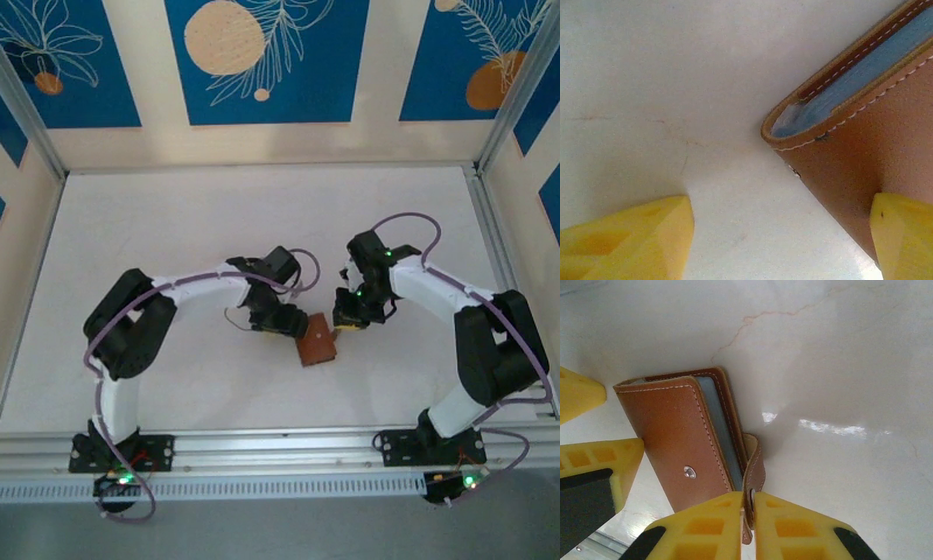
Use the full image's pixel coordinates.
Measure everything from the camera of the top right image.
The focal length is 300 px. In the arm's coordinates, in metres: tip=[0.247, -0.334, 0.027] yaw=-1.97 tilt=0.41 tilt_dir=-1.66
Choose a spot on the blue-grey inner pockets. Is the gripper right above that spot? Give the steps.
Blue-grey inner pockets: at (874, 64)
Where the gripper would land: (770, 192)
Gap right in the image ≈ 0.028 m
Gap up in the image ≈ 0.044 m
Image right, in the arm's axes = (cos(yaw), sin(yaw)) = (cos(-1.97), sin(-1.97)) = (-0.389, -0.921)
Image up, in the arm's axes = (-sin(yaw), cos(yaw)) = (0.921, -0.389)
Move = gap right · image right + gap up · image up = 0.028 · (-0.389, -0.921) + 0.044 · (0.921, -0.389) = (0.030, -0.043) m
New position = tip + move = (0.247, -0.334) + (0.030, -0.043) = (0.277, -0.377) m
Length of the move = √(0.030² + (-0.043)²) = 0.052 m
Lined up (within 0.02 m)? 0.052 ≥ 0.02, so no
